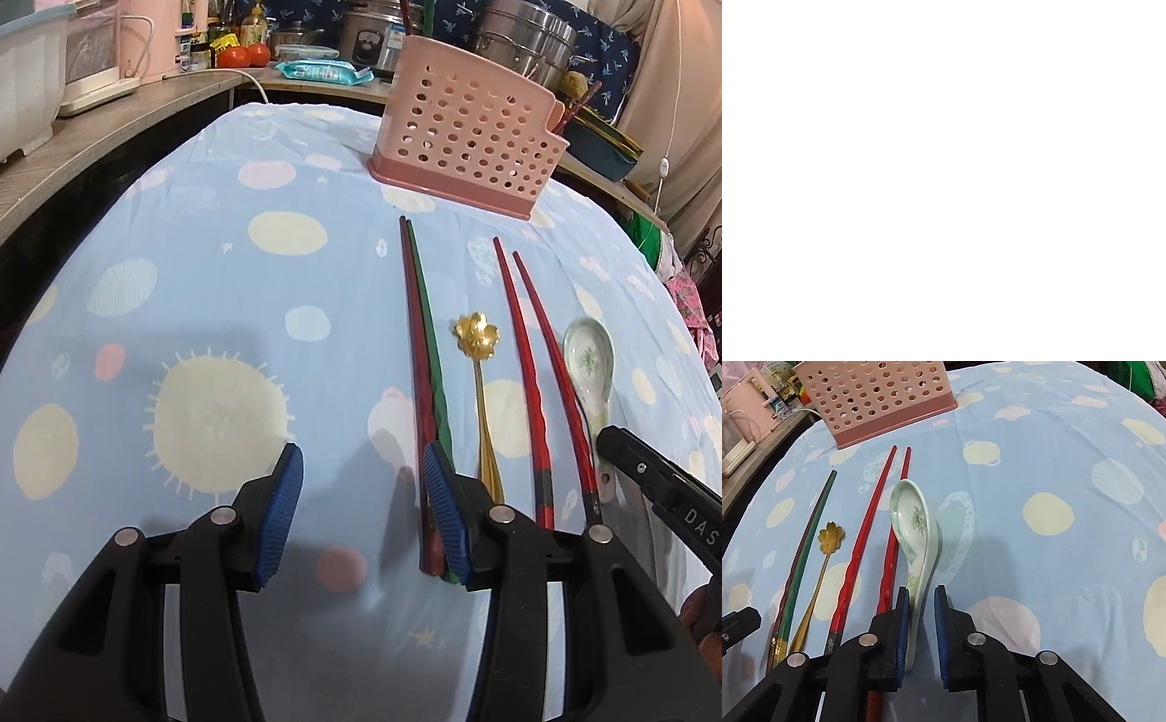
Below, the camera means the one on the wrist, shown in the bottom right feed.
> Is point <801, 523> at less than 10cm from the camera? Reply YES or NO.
NO
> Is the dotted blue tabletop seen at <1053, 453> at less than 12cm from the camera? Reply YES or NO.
NO
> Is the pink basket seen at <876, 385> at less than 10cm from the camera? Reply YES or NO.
NO
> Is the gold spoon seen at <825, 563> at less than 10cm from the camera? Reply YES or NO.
NO
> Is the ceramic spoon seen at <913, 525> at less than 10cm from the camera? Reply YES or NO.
NO
